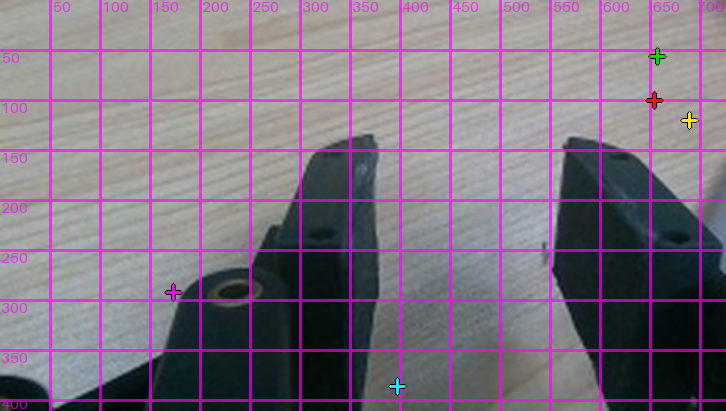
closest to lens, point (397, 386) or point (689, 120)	point (397, 386)
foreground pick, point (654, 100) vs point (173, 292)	point (173, 292)
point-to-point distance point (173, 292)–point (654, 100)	0.119 m
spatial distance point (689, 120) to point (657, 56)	0.022 m
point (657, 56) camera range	0.160 m
